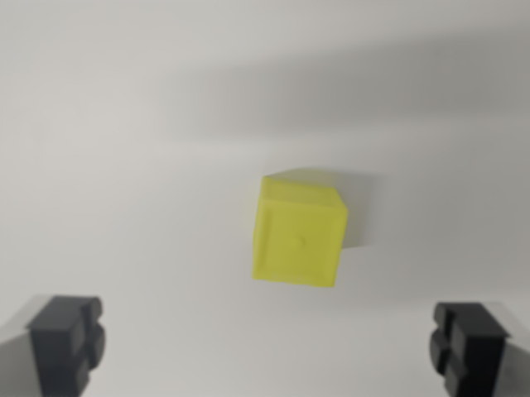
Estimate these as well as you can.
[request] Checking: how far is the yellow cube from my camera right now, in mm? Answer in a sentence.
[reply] It's about 257 millimetres away.
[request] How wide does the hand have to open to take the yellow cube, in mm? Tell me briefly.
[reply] Best guess: 55 millimetres.
